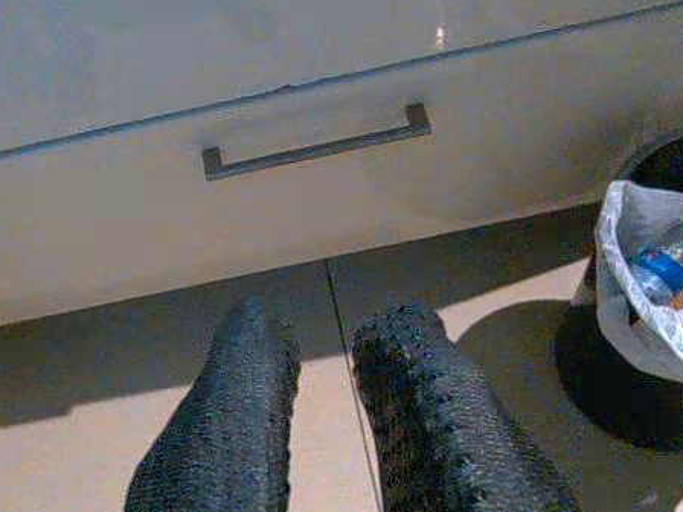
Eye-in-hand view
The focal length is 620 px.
The front-to-back separation from the spot at (464, 96) back to the spot at (128, 404) is 18.1 cm.
The front-to-back separation from the spot at (301, 102) back to the spot at (154, 226) is 9.5 cm.
The front-to-back separation from the spot at (134, 496) back to the spot at (671, 459) is 60.6 cm.
From the lens, the spot at (60, 439) is about 71.2 cm away.
The vector from the spot at (301, 102) to the spot at (671, 459) has a length of 53.2 cm.
